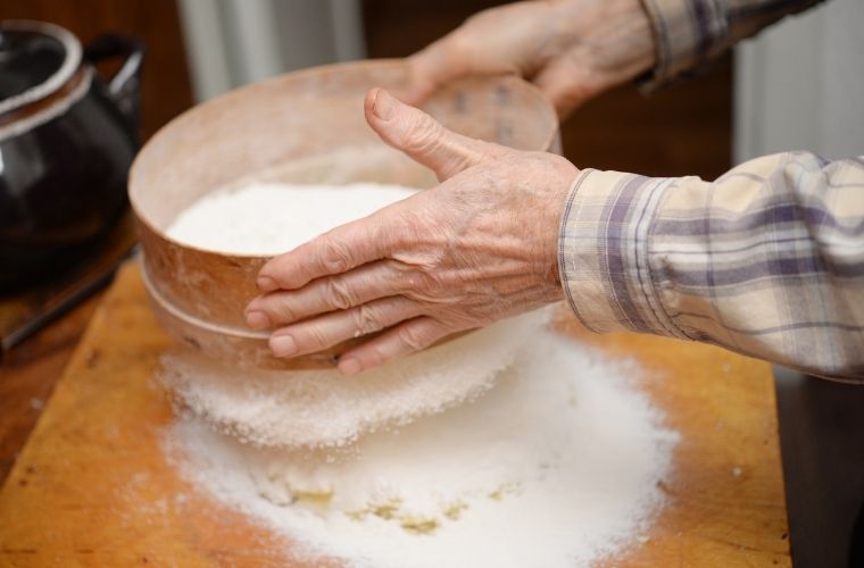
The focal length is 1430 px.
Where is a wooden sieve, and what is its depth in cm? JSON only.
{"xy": [289, 152], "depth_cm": 90.8}
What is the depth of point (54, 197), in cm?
91.1
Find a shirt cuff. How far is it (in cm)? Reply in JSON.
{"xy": [613, 253], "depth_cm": 68.0}
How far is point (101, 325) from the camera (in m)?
0.948
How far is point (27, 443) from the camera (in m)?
0.856
